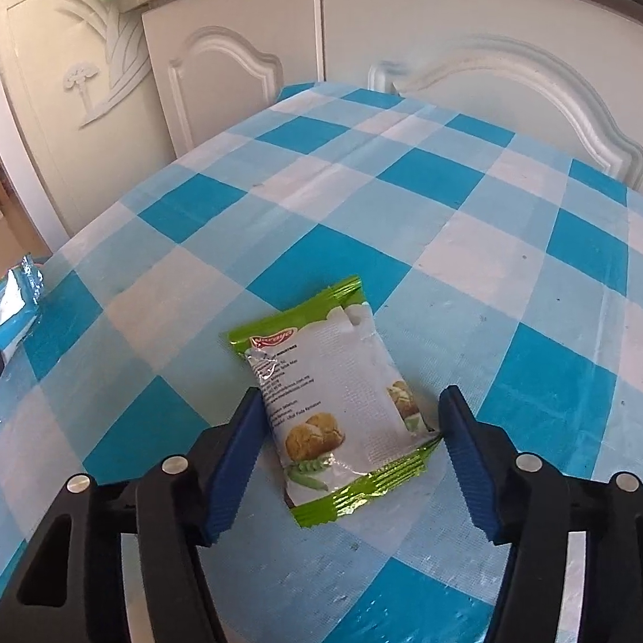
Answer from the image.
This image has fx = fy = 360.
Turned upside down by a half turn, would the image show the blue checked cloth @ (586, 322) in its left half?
Yes

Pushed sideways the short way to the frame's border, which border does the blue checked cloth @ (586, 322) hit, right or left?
Right

